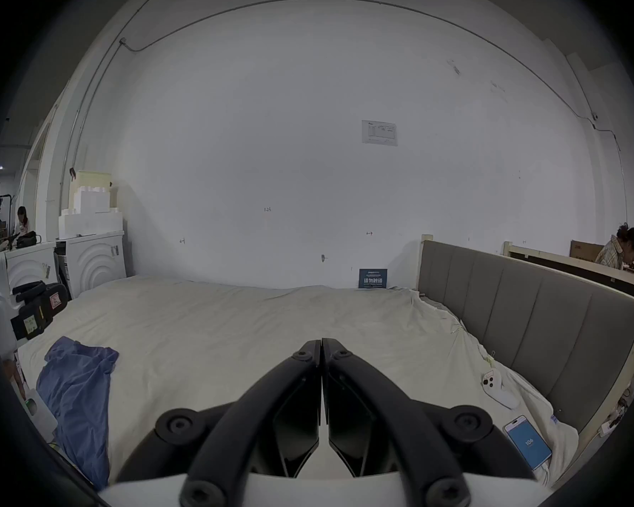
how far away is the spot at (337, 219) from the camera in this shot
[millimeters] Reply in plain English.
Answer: From the lens, the spot at (337, 219) is about 1165 mm away.
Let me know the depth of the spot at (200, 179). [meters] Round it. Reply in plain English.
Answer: The range from the camera to the spot at (200, 179) is 1.15 m.
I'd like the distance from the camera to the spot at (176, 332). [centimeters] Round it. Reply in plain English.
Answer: Looking through the camera, the spot at (176, 332) is about 58 cm away.
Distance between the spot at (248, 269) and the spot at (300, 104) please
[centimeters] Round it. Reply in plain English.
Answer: The segment joining the spot at (248, 269) and the spot at (300, 104) has a length of 111 cm.
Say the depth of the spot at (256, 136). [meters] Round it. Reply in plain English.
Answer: Seen from the camera, the spot at (256, 136) lies at a depth of 1.10 m.
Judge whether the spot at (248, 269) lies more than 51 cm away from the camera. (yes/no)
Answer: yes
